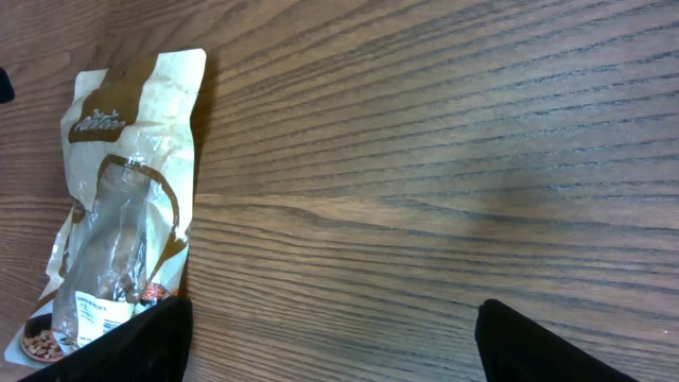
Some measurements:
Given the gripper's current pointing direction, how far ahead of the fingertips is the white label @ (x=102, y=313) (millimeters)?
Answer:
85 millimeters
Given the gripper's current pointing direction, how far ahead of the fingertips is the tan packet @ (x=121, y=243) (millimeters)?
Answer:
110 millimeters
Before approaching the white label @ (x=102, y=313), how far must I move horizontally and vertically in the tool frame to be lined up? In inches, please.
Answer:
left 5.7 inches, down 3.3 inches
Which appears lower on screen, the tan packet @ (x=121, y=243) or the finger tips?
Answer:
the finger tips
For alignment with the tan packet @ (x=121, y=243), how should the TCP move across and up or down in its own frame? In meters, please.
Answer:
left 0.137 meters, down 0.050 meters
